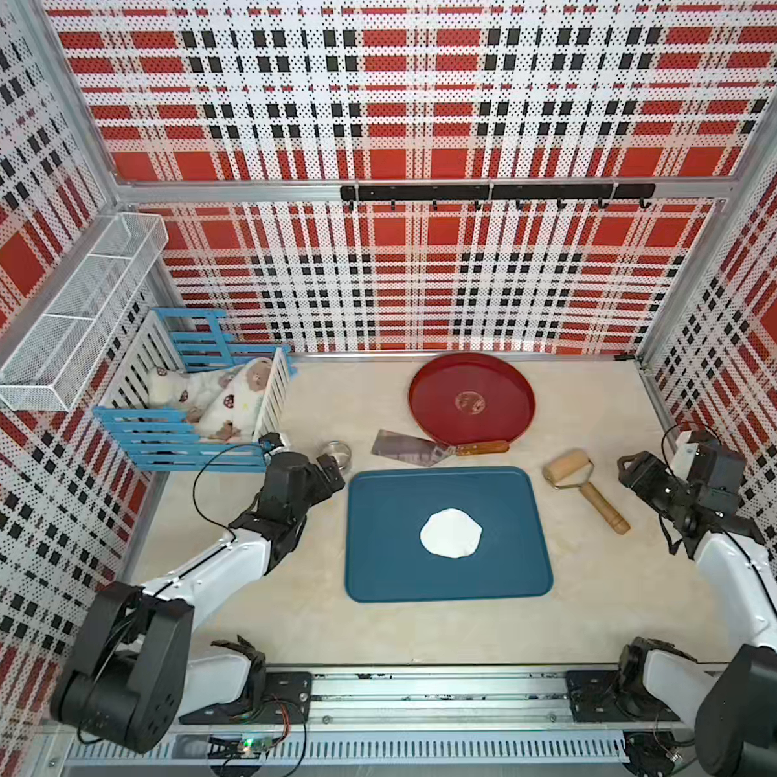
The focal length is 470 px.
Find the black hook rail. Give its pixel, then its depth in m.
(600, 193), 0.905 m
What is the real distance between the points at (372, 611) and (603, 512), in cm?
48.7
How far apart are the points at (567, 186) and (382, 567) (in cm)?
79.8
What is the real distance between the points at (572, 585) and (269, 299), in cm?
91.5
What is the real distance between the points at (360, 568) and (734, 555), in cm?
58.5
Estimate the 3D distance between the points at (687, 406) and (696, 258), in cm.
33.5
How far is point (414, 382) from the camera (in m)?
1.168
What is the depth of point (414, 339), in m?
1.279
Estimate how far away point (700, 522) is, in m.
0.596
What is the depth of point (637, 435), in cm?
107.7
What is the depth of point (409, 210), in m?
0.973
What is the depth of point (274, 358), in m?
1.102
